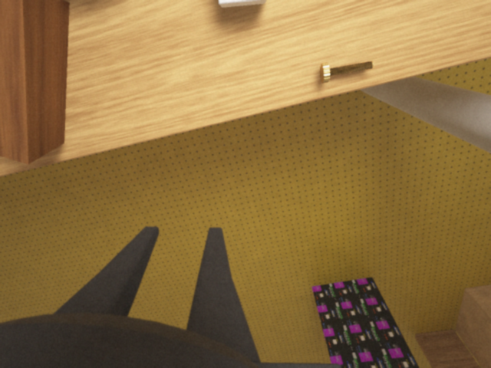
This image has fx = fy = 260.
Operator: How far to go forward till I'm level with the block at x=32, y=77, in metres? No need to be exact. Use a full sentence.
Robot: The forward offset of the block at x=32, y=77 from the gripper's fingertips along the tool axis is 0.16 metres.
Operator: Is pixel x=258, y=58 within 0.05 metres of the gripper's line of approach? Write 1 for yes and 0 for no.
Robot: 0
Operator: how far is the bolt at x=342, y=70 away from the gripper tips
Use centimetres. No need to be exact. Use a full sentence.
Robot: The bolt at x=342, y=70 lies roughly 24 centimetres from the fingertips.
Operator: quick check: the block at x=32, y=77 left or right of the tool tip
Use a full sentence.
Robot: The side of the gripper that the block at x=32, y=77 is on is the left.
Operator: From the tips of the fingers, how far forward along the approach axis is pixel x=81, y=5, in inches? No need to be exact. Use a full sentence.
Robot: The fingertips would draw level with pixel x=81, y=5 after a forward move of 8 inches.
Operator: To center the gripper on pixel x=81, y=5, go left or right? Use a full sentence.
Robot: To line up with pixel x=81, y=5, the gripper must shift left.
